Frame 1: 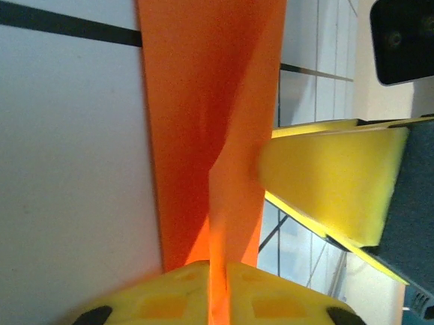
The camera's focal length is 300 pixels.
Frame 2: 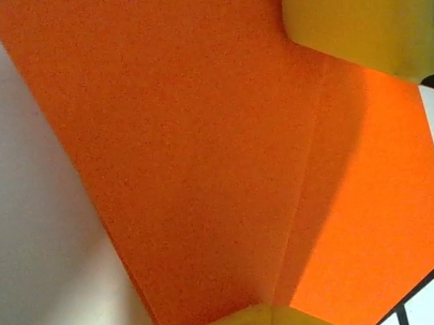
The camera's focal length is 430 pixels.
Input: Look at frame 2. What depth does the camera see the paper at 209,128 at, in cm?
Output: 9.0 centimeters
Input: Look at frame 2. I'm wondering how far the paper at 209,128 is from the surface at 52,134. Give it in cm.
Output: 3.0 centimeters
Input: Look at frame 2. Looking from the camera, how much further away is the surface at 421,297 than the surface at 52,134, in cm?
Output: 4.6 centimeters
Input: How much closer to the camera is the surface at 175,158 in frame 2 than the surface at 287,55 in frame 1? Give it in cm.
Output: 10.0 centimeters
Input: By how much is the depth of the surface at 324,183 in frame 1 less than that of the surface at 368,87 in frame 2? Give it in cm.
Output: 2.8 centimeters
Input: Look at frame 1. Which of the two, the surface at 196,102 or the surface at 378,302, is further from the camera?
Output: The surface at 378,302
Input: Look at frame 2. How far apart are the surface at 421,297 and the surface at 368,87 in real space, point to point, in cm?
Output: 6.6 centimeters
